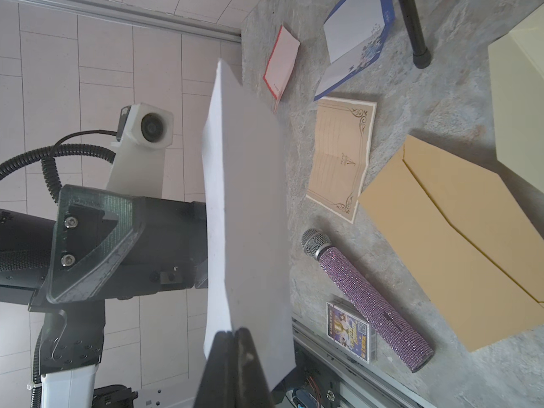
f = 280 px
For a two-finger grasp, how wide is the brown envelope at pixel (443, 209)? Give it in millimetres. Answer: 142 mm
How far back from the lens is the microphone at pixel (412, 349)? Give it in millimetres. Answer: 361 mm
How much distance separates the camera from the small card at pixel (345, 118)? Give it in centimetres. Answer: 47.5 cm
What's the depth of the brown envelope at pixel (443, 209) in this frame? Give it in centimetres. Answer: 35.1 cm
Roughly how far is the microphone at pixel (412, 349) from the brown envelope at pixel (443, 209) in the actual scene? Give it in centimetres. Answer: 17.1 cm
